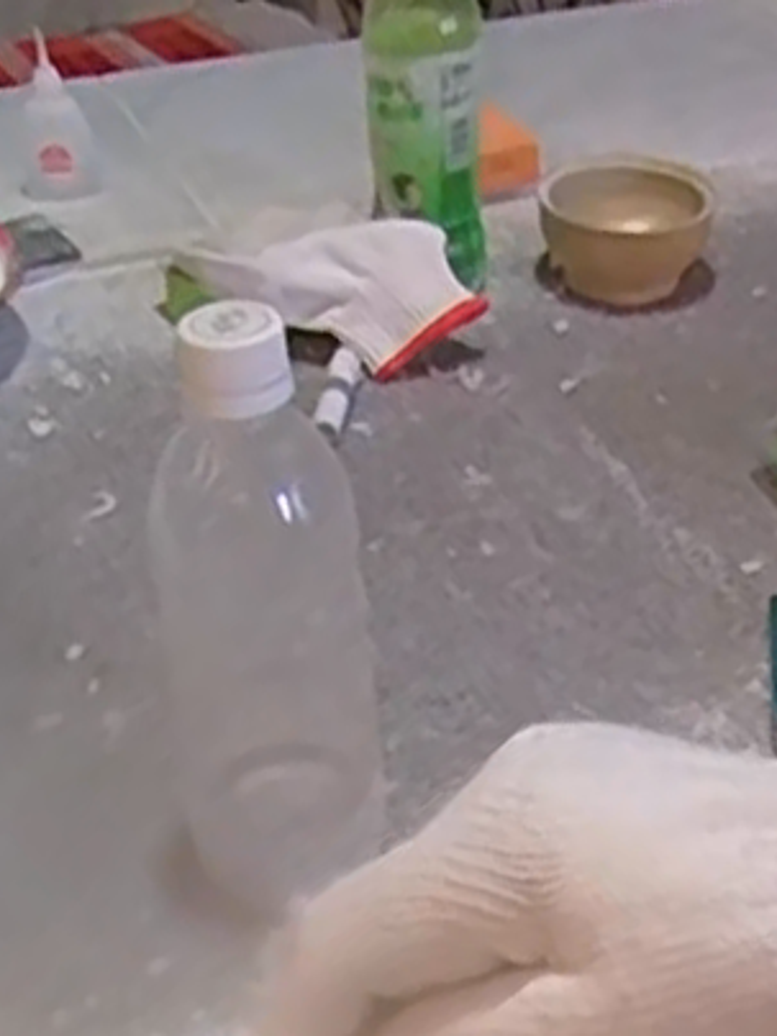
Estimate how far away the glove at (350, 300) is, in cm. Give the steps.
Endpoints: (184, 271), (443, 231)
Actual size: about 13.4 cm
Apparent size = sqrt((443 - 184)^2 + (271 - 231)^2) = 262 px
Focal length: about 1650 px
Distance = focal length * actual size / apparent size = 1650 * 13.4 / 262 = 84.4 cm
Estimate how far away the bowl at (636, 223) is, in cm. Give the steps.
Endpoints: (538, 214), (713, 214)
Actual size: about 9.9 cm
Apparent size = 713 - 538 = 175 px
Distance = focal length * actual size / apparent size = 1650 * 9.9 / 175 = 93.3 cm
